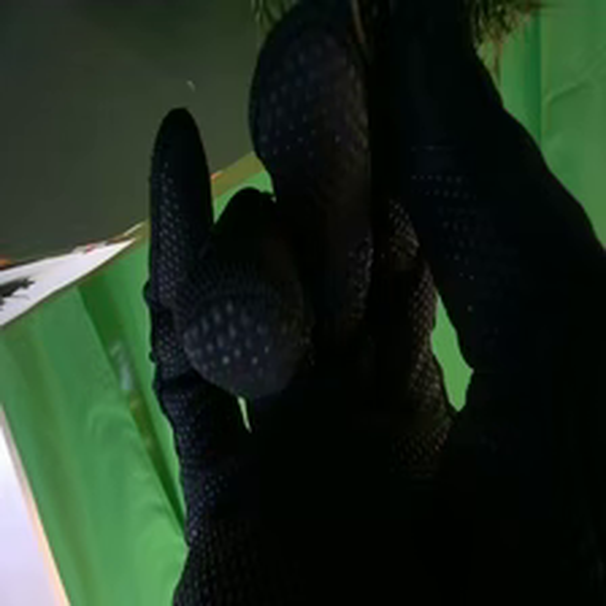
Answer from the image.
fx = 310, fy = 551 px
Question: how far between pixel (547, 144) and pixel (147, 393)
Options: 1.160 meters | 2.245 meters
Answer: 1.160 meters

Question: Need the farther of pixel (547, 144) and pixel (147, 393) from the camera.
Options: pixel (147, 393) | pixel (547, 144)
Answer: pixel (147, 393)

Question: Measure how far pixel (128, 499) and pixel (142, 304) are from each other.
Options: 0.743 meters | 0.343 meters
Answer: 0.343 meters

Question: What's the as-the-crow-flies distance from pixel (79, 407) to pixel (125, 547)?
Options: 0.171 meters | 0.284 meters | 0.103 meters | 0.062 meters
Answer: 0.284 meters

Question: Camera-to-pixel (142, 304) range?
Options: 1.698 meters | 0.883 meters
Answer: 0.883 meters

